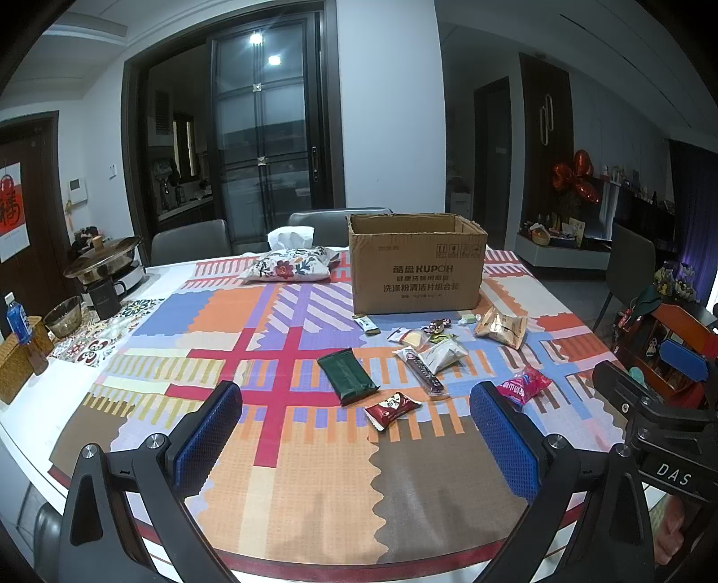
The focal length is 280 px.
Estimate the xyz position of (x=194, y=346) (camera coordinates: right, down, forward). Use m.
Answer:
(-0.285, 0.073, 0.425)

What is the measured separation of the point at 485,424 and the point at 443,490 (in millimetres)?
182

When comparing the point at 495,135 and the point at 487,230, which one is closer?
the point at 495,135

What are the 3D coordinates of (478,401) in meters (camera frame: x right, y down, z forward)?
(0.051, 0.040, 0.101)

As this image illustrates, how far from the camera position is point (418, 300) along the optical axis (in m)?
0.48

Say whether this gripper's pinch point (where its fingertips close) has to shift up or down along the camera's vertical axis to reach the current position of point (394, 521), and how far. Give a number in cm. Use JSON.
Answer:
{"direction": "down", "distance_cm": 16.0}

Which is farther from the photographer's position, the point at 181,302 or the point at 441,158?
the point at 441,158

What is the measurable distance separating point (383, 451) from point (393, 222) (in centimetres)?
43.7

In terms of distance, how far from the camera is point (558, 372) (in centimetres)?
32.6

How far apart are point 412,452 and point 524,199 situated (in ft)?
9.05

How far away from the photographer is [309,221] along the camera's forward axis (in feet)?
2.94

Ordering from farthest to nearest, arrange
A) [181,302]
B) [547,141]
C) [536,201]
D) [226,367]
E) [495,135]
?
[495,135] > [536,201] > [547,141] > [181,302] > [226,367]

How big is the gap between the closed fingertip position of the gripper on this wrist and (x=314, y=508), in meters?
0.17

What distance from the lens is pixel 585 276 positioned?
2.21m

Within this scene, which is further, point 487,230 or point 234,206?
point 487,230

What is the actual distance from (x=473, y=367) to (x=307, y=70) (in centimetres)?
174.6

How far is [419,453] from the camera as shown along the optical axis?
25.4cm

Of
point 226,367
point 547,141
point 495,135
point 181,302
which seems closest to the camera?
point 226,367

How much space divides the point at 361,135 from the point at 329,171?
0.29 m

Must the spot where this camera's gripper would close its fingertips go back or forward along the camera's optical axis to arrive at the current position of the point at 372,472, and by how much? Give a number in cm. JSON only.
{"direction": "forward", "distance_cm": 10.8}

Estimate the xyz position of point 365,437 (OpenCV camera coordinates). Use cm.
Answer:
(1.0, 14.4, 27.6)

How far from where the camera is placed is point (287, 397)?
33.1 centimetres

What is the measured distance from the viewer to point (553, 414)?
0.867 feet

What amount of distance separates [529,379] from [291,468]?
29.7 cm

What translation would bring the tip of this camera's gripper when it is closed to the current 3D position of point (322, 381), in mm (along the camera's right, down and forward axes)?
(-44, 67, 225)

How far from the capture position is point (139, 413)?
0.28m

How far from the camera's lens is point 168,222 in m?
1.90
